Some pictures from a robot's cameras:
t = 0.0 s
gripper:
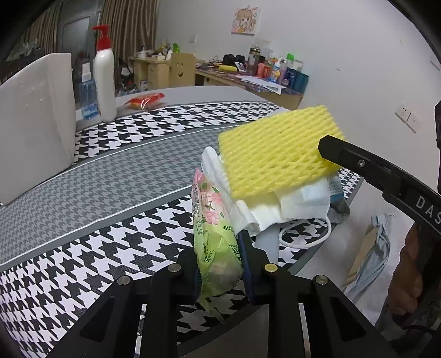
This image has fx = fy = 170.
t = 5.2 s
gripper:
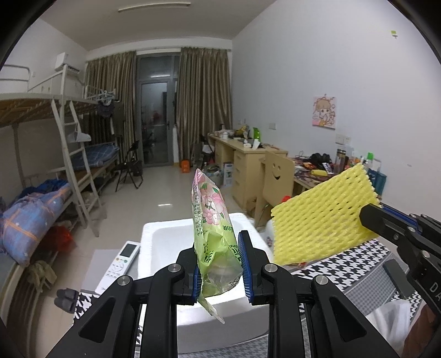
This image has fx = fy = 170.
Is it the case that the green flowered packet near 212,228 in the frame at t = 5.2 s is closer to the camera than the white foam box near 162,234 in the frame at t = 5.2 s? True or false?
True.
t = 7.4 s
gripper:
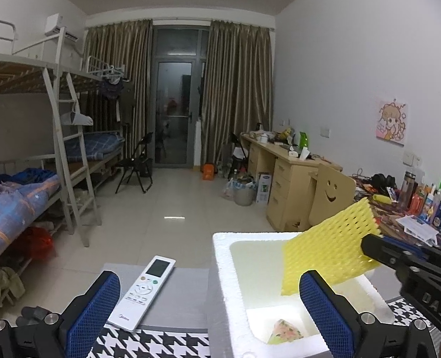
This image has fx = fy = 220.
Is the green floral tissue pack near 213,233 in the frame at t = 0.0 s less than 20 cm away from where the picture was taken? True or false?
True.
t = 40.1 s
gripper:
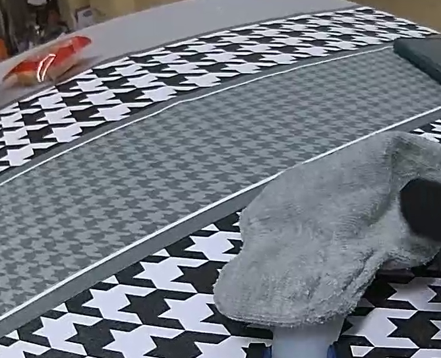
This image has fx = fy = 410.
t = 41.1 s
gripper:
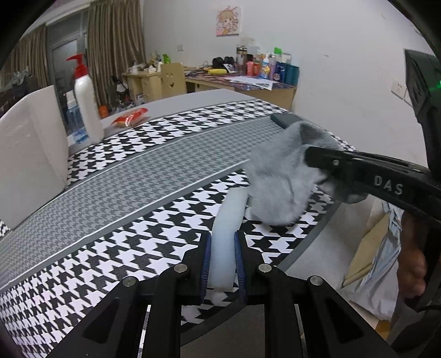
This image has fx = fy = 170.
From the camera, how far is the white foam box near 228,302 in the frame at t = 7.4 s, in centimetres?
16.3
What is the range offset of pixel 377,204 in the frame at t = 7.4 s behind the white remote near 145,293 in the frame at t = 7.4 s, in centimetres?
62.4
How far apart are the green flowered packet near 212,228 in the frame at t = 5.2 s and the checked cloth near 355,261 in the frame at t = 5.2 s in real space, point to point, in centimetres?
51.2
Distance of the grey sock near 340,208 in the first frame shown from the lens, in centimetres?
17.5
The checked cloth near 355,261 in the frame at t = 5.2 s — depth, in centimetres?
35.3
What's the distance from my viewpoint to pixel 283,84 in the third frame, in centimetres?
315.3
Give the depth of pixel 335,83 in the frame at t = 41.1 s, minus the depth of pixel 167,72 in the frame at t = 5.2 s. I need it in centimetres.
-222.6
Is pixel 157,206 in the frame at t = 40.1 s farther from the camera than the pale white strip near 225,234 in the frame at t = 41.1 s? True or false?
True.
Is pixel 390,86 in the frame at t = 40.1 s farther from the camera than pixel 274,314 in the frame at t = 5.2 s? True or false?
True.
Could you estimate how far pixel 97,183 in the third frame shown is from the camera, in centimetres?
256.7
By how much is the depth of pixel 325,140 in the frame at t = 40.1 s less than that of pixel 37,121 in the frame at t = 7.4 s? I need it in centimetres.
177.7
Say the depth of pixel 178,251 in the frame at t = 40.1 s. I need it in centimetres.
16.9
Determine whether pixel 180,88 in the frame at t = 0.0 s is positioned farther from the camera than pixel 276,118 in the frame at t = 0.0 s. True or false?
True.
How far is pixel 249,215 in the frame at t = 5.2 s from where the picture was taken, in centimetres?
199.0
